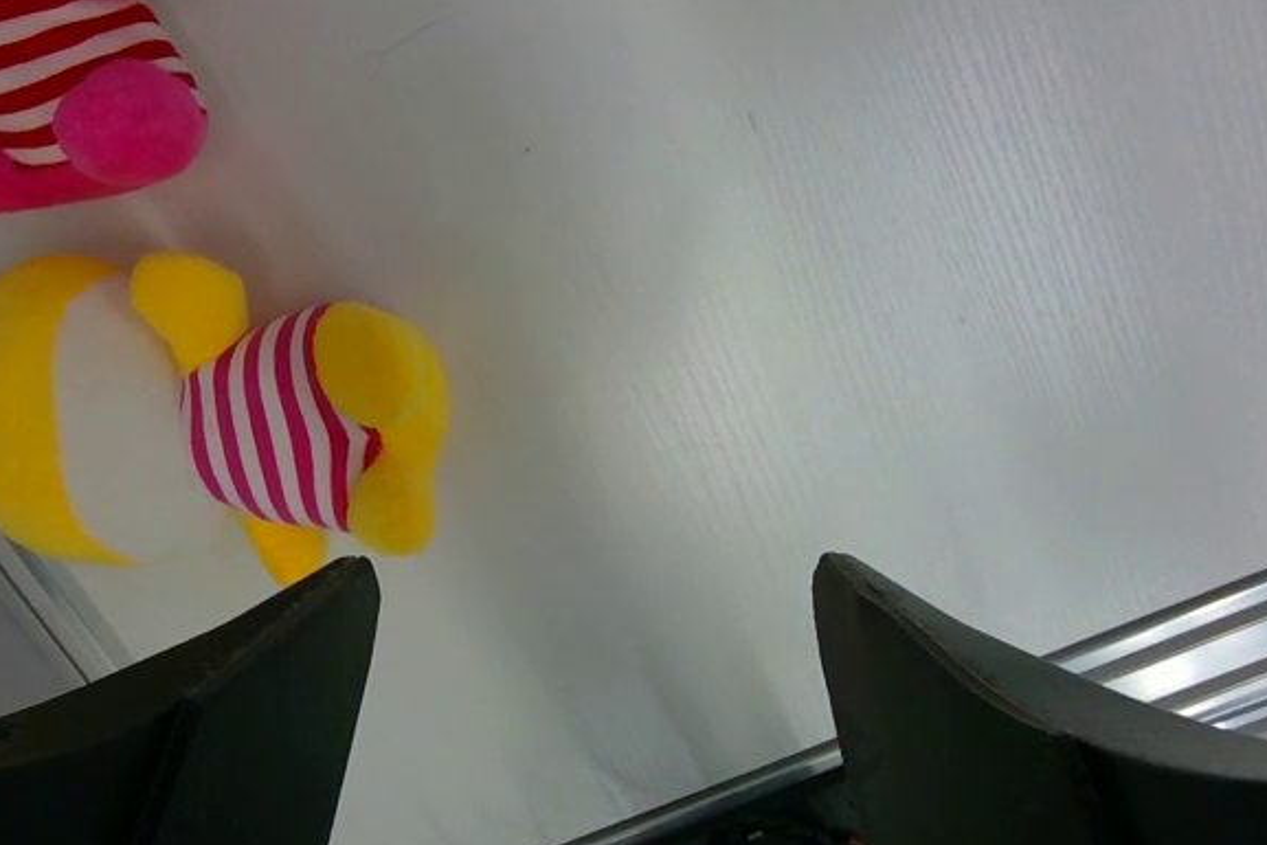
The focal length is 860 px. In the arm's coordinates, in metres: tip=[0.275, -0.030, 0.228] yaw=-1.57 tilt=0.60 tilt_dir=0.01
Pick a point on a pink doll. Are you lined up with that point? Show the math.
Pink doll: pixel (55, 95)
Going straight down, the gripper lands at: (603, 374)
Error right in the image ≈ -0.173 m
Error up in the image ≈ 0.102 m
Image right, in the arm's axes = (cos(yaw), sin(yaw)) = (cos(-1.57), sin(-1.57)) = (0.001, -1.000)
Image up, in the arm's axes = (-sin(yaw), cos(yaw)) = (1.000, 0.001)
Move = error right × image right + error up × image up = -0.173 × (0.001, -1.000) + 0.102 × (1.000, 0.001) = (0.102, 0.173) m
New position = tip + move = (0.275, -0.030) + (0.102, 0.173) = (0.377, 0.143) m
Length of the move = √(0.102² + 0.173²) = 0.201 m
Lined up (within 0.02 m)? 0.201 ≥ 0.02, so no
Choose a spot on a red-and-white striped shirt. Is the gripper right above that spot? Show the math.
Red-and-white striped shirt: pixel (275, 451)
Going straight down, the gripper lands at: (603, 374)
Error right in the image ≈ -0.113 m
Error up in the image ≈ -0.014 m
Image right, in the arm's axes = (cos(yaw), sin(yaw)) = (cos(-1.57), sin(-1.57)) = (0.001, -1.000)
Image up, in the arm's axes = (-sin(yaw), cos(yaw)) = (1.000, 0.001)
Move = error right × image right + error up × image up = -0.113 × (0.001, -1.000) + (-0.014) × (1.000, 0.001) = (-0.014, 0.113) m
New position = tip + move = (0.275, -0.030) + (-0.014, 0.113) = (0.261, 0.083) m
Length of the move = √((-0.014)² + 0.113²) = 0.114 m
Lined up (within 0.02 m)? 0.114 ≥ 0.02, so no
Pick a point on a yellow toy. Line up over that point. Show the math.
Yellow toy: pixel (124, 418)
Going straight down, the gripper lands at: (603, 374)
Error right in the image ≈ -0.161 m
Error up in the image ≈ -0.001 m
Image right, in the arm's axes = (cos(yaw), sin(yaw)) = (cos(-1.57), sin(-1.57)) = (0.001, -1.000)
Image up, in the arm's axes = (-sin(yaw), cos(yaw)) = (1.000, 0.001)
Move = error right × image right + error up × image up = -0.161 × (0.001, -1.000) + (-0.001) × (1.000, 0.001) = (-0.001, 0.161) m
New position = tip + move = (0.275, -0.030) + (-0.001, 0.161) = (0.274, 0.131) m
Length of the move = √((-0.001)² + 0.161²) = 0.161 m
Lined up before moving (within 0.02 m)? 0.161 ≥ 0.02, so no
